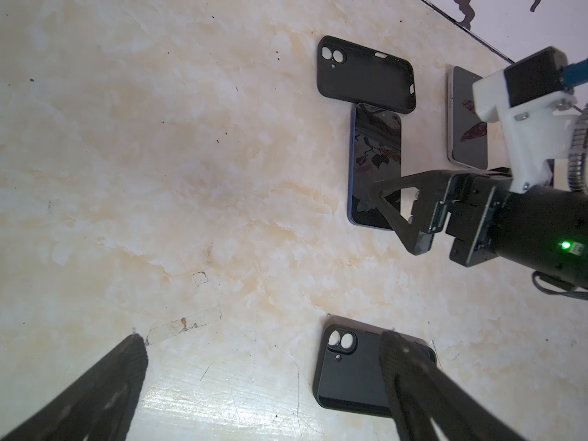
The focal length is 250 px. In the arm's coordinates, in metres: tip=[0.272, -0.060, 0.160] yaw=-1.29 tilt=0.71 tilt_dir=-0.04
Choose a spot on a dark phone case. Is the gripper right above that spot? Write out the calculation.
Dark phone case: at (372, 80)
Spot straight below the gripper: (216, 300)
Gap right in the picture ≈ 0.199 m
Gap up in the picture ≈ 0.257 m
Picture right, in the arm's axes = (cos(yaw), sin(yaw)) = (cos(-1.29), sin(-1.29)) = (0.277, -0.961)
Picture up, in the arm's axes = (-sin(yaw), cos(yaw)) = (0.961, 0.277)
Move = gap right × picture right + gap up × picture up = 0.199 × (0.277, -0.961) + 0.257 × (0.961, 0.277) = (0.302, -0.120) m
New position = tip + move = (0.272, -0.060) + (0.302, -0.120) = (0.574, -0.180) m
Length of the move = √(0.302² + (-0.120)²) = 0.325 m
Lined up (within 0.02 m)? 0.325 ≥ 0.02, so no
